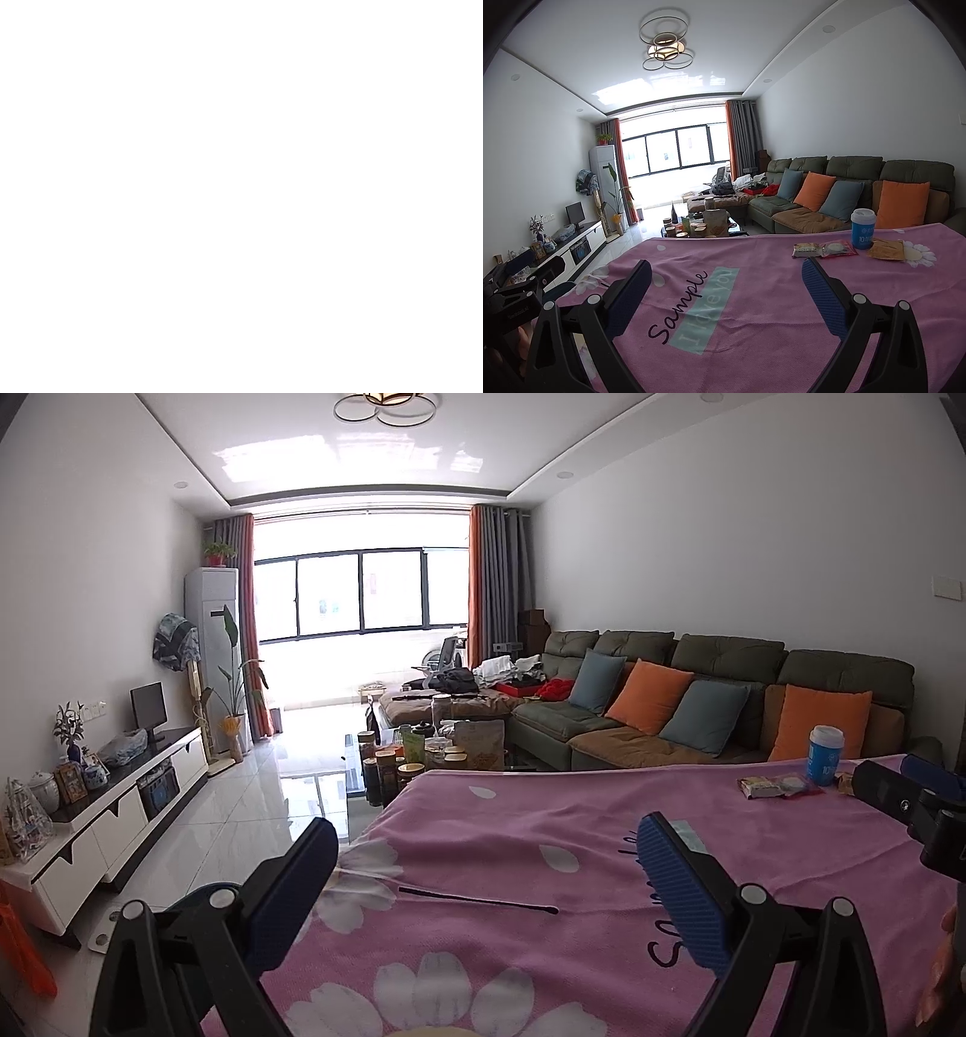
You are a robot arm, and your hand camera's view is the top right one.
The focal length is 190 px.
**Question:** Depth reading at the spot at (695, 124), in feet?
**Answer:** ~15.0 feet

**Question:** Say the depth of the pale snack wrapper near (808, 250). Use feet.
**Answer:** ~1.1 feet

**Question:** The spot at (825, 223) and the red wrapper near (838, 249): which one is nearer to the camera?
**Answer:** the red wrapper near (838, 249)

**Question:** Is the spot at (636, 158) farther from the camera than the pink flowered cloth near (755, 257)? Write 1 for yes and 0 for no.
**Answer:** 1

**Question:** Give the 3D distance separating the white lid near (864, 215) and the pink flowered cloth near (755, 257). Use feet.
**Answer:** ~0.8 feet

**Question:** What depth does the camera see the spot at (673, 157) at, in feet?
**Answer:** ~15.6 feet

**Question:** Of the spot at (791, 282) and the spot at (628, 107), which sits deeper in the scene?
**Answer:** the spot at (628, 107)

